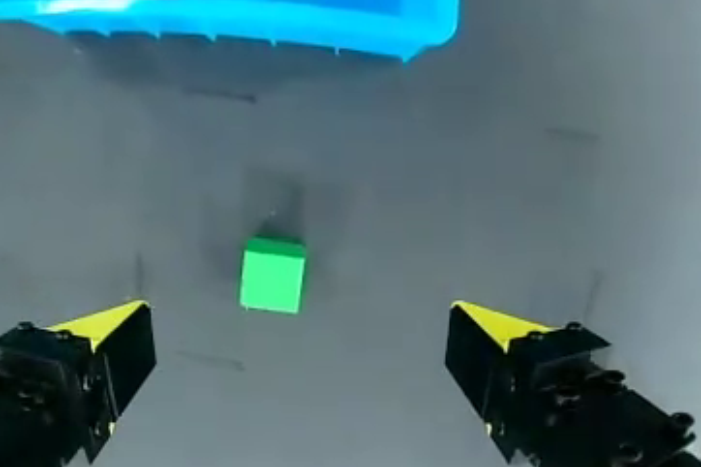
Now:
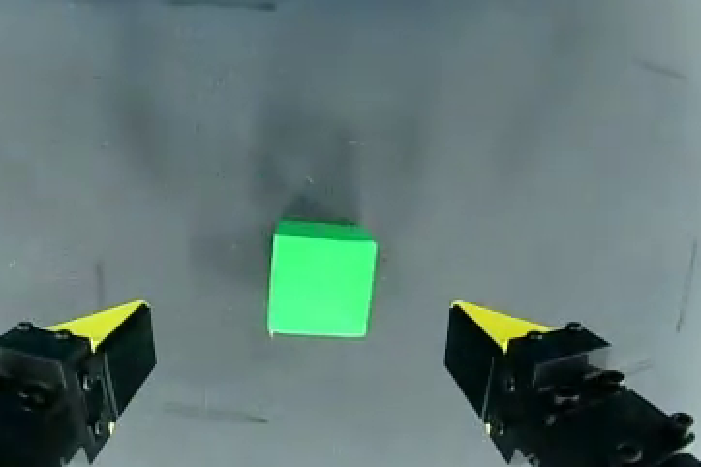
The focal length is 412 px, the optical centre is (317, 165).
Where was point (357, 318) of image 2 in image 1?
[293, 301]
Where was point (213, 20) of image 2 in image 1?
[214, 103]
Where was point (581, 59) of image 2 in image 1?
[486, 130]
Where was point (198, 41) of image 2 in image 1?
[204, 118]
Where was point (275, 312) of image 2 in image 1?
[245, 294]
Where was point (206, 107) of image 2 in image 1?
[209, 162]
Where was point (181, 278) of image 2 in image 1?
[191, 269]
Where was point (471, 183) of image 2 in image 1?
[383, 220]
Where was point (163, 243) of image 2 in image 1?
[180, 246]
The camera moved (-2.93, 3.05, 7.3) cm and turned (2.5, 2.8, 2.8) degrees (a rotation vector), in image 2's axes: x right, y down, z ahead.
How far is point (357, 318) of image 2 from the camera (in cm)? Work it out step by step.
Match in image 1: (293, 301)
Lens distortion: too large to triangulate
Estimated depth ~ 10.9 cm
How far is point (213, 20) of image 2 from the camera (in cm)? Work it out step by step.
Match in image 1: (214, 103)
Lens distortion: too large to triangulate
Estimated depth ~ 13.4 cm
